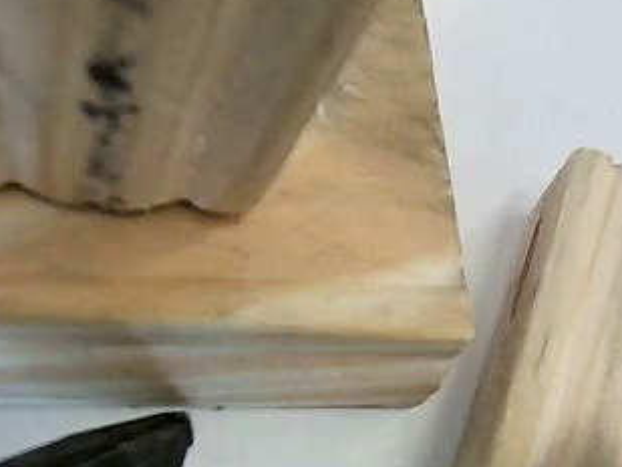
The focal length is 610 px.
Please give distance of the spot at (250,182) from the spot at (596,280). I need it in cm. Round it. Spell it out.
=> Seven centimetres
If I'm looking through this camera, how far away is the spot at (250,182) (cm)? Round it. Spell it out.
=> Nine centimetres
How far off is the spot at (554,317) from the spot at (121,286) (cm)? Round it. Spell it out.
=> Seven centimetres
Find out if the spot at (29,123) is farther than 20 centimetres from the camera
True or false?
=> False
